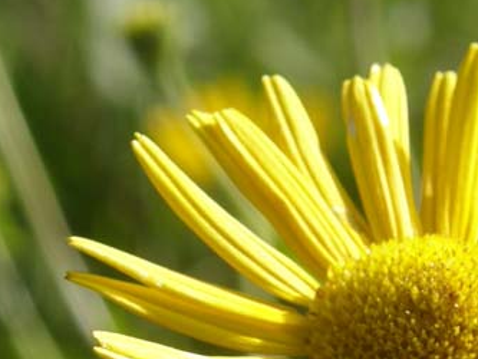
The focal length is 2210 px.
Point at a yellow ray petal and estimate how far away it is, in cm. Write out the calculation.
Pixel: (195, 306)
Endpoints: (72, 272), (305, 343)
Size in the image = √((305 − 72)² + (343 − 272)²) = 244 px
Physical size ≈ 1.5 cm
Depth = focal length × physical size ÷ size in the image = 2210 × 1.5 ÷ 244 = 13.6 cm
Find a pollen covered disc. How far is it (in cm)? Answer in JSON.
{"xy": [438, 339], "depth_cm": 13.4}
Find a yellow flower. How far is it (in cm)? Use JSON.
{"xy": [439, 351], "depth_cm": 13.4}
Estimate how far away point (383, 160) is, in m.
0.14
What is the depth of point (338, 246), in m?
0.14
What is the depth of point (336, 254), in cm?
14.2
